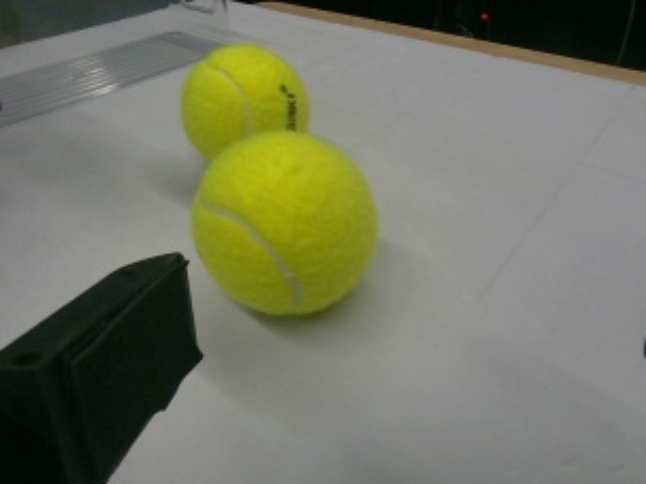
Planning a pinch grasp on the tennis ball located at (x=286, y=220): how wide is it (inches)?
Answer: ~2.4 in
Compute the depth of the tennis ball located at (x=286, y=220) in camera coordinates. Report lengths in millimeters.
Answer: ~140 mm
